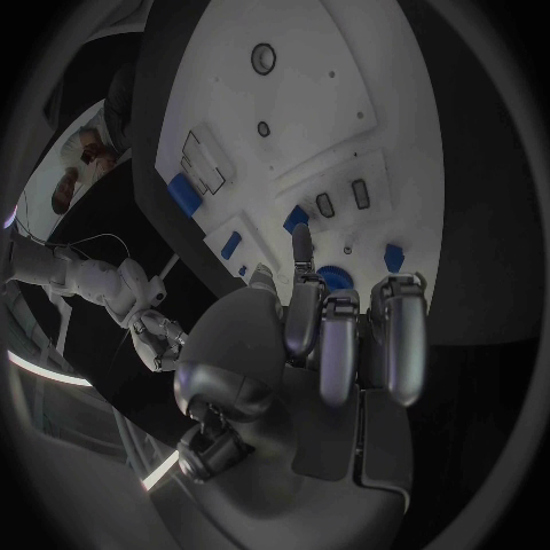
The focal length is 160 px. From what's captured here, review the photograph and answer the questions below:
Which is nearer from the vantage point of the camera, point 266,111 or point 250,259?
point 266,111

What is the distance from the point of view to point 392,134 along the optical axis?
77mm

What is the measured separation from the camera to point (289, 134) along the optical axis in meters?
0.111

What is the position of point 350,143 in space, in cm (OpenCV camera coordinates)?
(5.7, -8.4, 9.9)

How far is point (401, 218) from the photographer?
11.2 cm

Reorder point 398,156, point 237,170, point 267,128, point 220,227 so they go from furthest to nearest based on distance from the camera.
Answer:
1. point 220,227
2. point 237,170
3. point 267,128
4. point 398,156

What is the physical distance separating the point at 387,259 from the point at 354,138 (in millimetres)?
94

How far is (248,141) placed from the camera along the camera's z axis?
136 millimetres

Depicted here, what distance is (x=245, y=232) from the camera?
0.738 ft

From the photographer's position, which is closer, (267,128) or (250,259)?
(267,128)

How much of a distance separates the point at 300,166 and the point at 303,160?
0.012 meters

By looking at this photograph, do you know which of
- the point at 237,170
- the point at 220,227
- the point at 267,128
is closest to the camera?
the point at 267,128

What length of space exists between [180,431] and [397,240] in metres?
1.454

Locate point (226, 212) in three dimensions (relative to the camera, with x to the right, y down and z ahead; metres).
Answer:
(-0.082, -0.083, 0.238)

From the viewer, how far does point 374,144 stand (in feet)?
0.294

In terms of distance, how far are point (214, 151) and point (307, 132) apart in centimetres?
11.3

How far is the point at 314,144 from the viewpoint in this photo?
0.108 m

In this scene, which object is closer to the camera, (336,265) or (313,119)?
(313,119)

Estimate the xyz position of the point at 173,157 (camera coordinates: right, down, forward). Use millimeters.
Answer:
(-175, -161, 201)

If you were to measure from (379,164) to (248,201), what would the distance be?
6.22 inches

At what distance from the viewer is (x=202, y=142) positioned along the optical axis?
143 millimetres

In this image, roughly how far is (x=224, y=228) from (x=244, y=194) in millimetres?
75

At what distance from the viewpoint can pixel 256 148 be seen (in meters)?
0.136
